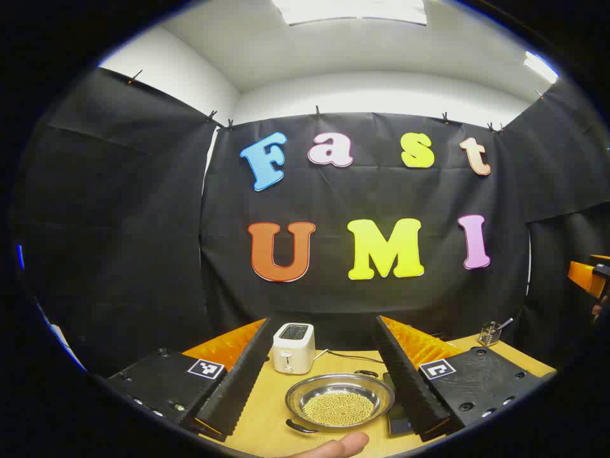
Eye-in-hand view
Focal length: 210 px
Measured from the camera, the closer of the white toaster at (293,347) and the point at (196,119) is the white toaster at (293,347).
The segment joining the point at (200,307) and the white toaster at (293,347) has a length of 20.8 inches.
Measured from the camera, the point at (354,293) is 32.1 inches away.
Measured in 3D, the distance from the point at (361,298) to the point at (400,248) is 11.9 inches.
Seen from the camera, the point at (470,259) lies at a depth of 27.5 inches.
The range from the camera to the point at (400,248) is 31.9 inches.
